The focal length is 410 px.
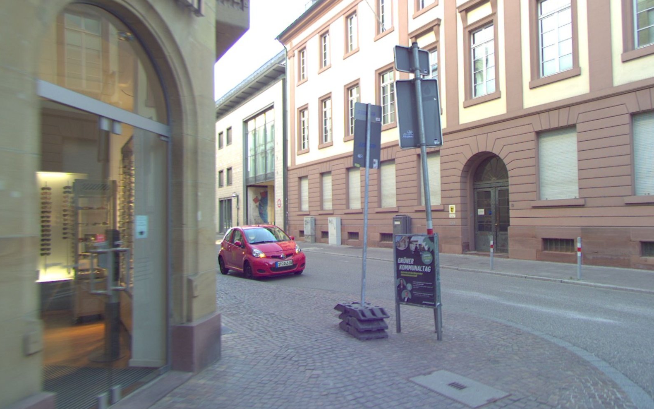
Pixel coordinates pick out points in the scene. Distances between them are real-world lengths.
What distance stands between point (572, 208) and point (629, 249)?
1857 mm

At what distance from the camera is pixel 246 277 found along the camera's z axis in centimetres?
1150

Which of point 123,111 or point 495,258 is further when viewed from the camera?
point 495,258

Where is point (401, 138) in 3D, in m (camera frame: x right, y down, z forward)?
(0.99, -0.84, 5.43)

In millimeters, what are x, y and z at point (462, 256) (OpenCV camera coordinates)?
(4911, 1785, 14637)

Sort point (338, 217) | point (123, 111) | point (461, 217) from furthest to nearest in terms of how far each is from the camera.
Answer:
point (338, 217), point (461, 217), point (123, 111)

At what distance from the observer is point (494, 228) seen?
1505 centimetres

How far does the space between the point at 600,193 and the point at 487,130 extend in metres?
4.36

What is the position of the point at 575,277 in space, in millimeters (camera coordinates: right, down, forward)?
(6001, 1712, 9688)

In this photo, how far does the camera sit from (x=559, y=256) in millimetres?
12334

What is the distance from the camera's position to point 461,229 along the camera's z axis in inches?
612

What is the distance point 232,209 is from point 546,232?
2905cm

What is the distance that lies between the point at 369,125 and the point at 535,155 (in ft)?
31.7

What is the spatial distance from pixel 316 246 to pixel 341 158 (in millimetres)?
4796

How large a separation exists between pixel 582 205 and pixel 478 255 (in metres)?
3.87

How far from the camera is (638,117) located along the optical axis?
35.3ft

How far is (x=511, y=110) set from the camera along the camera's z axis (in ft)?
45.3

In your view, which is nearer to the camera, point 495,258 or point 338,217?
point 495,258

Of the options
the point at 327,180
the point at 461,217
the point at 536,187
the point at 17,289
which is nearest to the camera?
the point at 17,289

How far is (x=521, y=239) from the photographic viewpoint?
13450 millimetres

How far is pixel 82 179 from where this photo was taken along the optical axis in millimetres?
6091

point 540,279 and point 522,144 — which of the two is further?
point 522,144

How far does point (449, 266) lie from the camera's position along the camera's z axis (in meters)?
12.8
